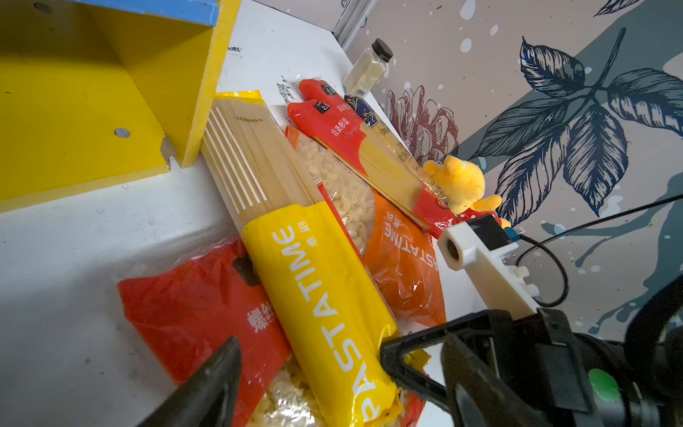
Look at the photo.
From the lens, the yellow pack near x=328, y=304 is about 166 mm away.
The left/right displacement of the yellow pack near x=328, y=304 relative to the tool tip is 8 mm to the left.
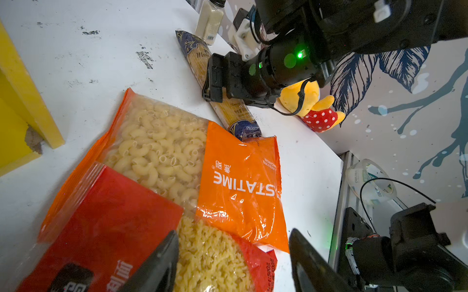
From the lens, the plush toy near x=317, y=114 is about 441 mm away.
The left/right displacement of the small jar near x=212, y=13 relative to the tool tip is 48 mm to the left.
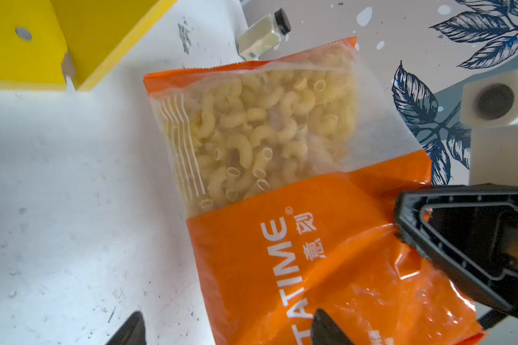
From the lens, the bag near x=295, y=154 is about 178 mm away.
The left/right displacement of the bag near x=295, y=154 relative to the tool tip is 49 mm to the right.
